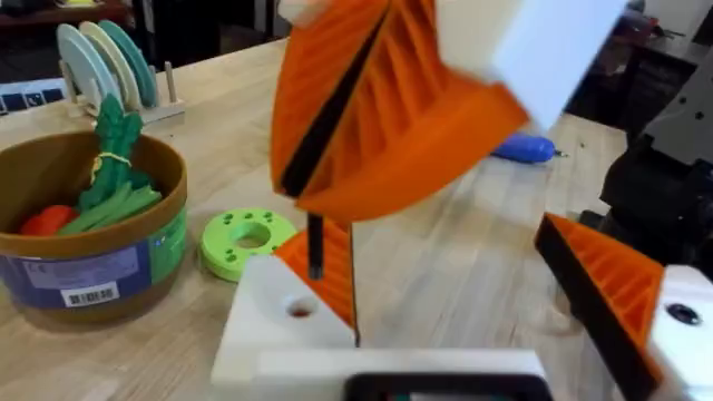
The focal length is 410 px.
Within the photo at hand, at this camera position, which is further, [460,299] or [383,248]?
[383,248]

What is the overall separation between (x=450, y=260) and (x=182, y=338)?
0.264 meters

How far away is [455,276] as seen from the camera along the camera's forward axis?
1.334ft

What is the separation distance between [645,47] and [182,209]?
201.8cm

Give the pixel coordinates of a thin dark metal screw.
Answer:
(315, 247)

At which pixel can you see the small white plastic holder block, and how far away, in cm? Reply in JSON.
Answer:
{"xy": [267, 333], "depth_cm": 7.7}

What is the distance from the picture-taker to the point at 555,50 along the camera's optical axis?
97 mm

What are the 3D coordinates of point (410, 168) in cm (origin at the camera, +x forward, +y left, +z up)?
(11.1, -1.6, 1.0)

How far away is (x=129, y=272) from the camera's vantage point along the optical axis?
281 mm

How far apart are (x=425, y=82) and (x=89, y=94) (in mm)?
556

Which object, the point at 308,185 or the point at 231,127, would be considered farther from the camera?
the point at 231,127

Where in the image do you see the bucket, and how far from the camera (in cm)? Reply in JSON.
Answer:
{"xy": [90, 277], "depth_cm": 26.6}

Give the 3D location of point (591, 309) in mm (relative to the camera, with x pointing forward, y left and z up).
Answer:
(98, -58, -25)

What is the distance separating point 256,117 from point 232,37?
209.4cm

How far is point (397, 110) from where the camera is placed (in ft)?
0.369

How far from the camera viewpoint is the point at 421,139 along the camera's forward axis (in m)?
0.104

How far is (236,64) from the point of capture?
0.800 meters

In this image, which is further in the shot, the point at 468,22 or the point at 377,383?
the point at 468,22

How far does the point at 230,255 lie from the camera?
14.09 inches

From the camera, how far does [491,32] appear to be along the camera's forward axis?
8.9cm
